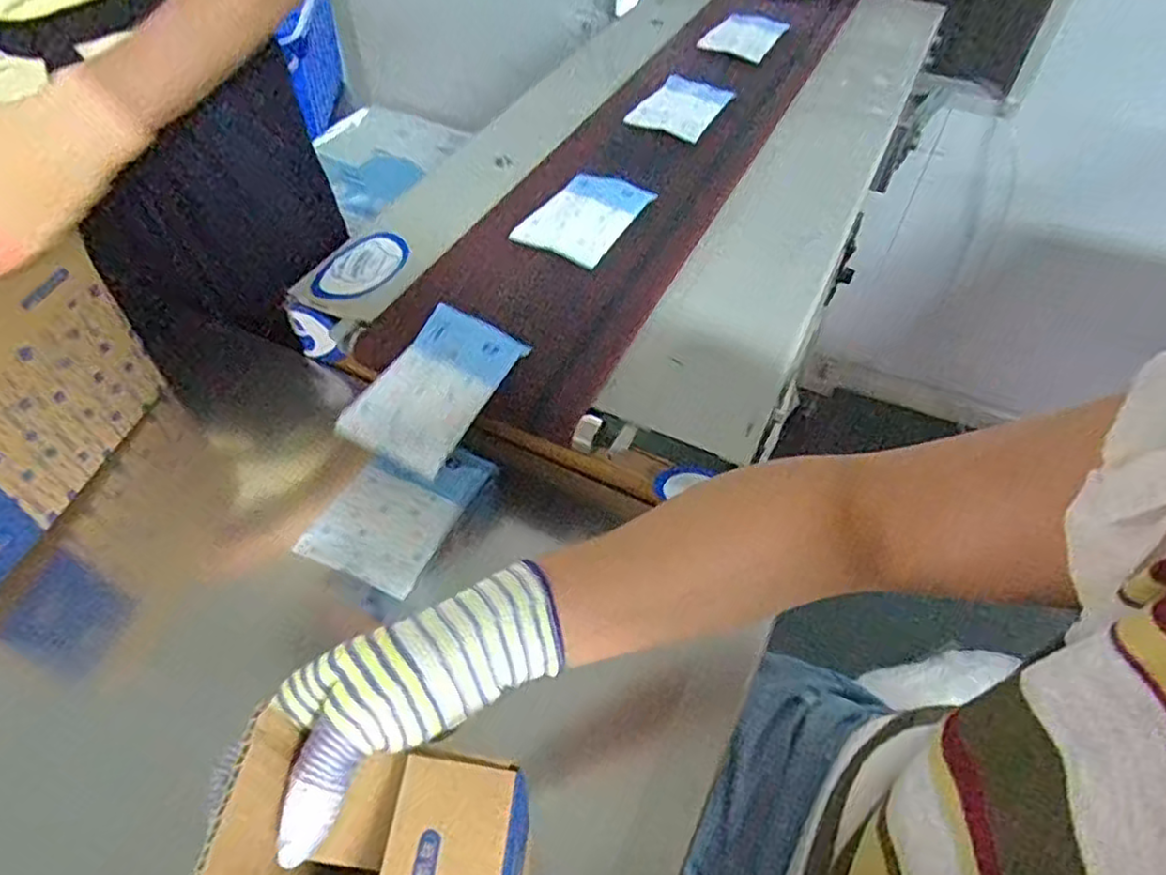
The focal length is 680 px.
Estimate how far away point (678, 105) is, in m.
0.784
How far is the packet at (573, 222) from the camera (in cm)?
64.8
